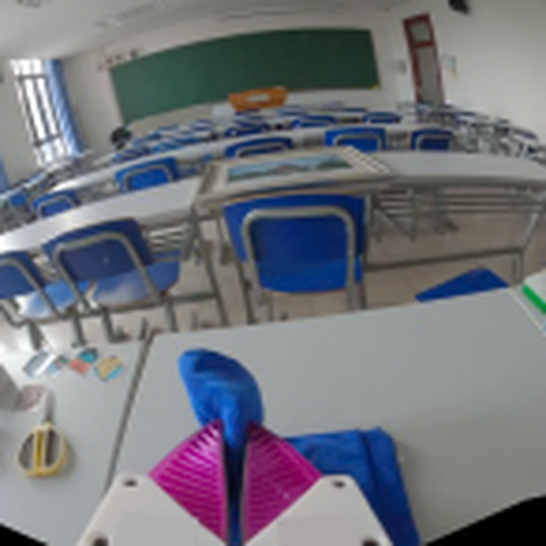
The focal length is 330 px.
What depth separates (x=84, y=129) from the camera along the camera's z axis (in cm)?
578.0

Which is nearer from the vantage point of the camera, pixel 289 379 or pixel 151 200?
pixel 289 379

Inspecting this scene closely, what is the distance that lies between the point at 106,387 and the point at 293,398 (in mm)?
258

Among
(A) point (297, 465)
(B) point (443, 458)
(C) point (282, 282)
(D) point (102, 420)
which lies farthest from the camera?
(C) point (282, 282)

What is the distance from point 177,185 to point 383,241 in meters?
1.58

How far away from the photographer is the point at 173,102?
5.92 m

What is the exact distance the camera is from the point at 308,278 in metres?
1.03

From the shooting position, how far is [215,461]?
10.2 cm

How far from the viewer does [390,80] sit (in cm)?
620.4

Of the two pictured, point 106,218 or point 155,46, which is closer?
point 106,218

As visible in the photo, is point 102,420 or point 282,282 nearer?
point 102,420

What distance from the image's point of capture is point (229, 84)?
5903 millimetres

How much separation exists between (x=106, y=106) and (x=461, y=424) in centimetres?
751.8

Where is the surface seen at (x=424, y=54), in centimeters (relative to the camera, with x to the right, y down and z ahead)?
(324.6, -451.7, 495.3)

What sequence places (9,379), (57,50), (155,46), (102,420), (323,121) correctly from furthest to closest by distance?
1. (155,46)
2. (57,50)
3. (323,121)
4. (9,379)
5. (102,420)

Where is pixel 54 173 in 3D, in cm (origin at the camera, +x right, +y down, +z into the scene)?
(-309.3, -151.9, 380.3)

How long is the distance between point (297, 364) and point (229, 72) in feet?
22.63

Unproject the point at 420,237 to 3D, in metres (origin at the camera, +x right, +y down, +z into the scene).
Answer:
(1.123, -0.282, 2.294)

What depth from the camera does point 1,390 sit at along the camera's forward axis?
379mm

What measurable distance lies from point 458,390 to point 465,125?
4.66 m

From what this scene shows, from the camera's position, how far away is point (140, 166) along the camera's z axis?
182.8cm

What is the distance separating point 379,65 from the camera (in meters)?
6.00

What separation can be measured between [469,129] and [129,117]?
6343 millimetres
